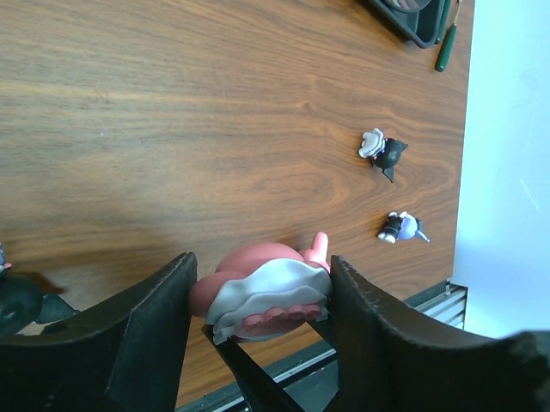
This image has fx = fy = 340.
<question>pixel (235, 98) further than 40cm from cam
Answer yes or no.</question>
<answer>No.</answer>
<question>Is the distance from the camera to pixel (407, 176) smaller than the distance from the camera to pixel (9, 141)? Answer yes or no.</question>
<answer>No.</answer>
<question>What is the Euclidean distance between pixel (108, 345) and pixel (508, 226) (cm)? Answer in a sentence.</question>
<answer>Taking depth into account, pixel (108, 345) and pixel (508, 226) are 69.6cm apart.</answer>
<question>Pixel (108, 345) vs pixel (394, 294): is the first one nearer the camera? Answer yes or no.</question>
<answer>Yes.</answer>
